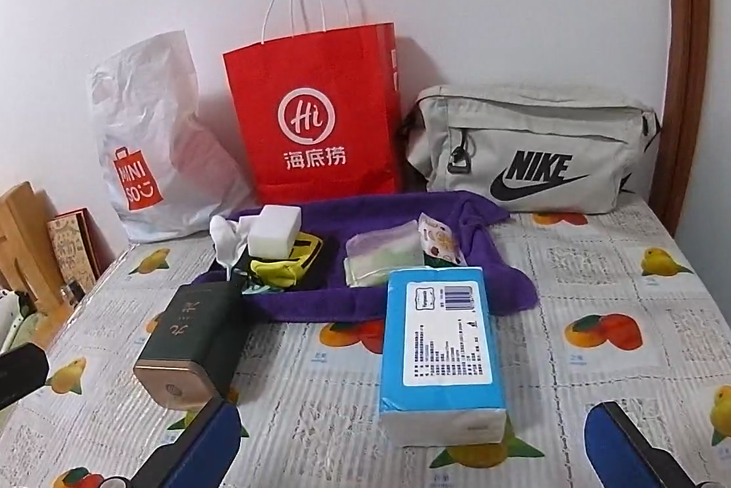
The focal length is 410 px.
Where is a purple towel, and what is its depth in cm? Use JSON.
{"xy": [469, 214], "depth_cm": 51.7}
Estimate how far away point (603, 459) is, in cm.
9.4
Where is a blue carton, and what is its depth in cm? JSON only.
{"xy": [439, 380], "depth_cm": 28.6}
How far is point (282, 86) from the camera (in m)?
0.497
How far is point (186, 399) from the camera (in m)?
0.326
